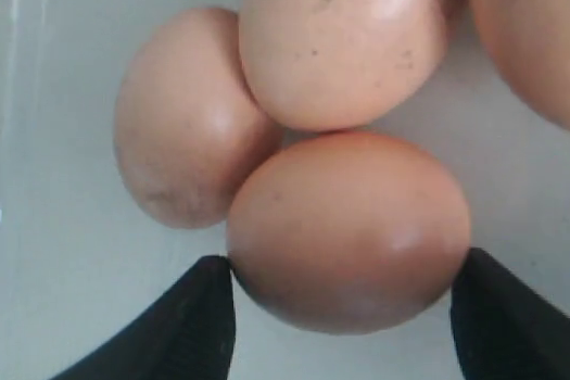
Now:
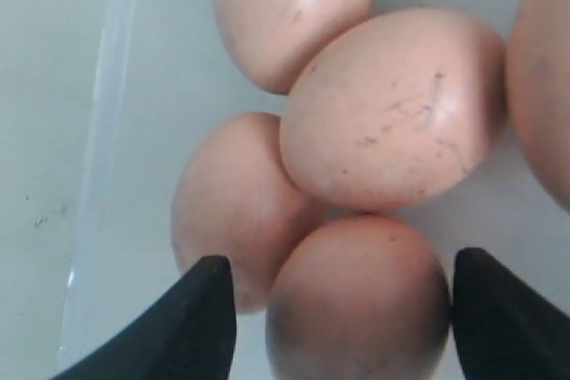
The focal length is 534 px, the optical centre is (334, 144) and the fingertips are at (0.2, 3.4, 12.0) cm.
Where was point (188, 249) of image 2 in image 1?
[136, 169]
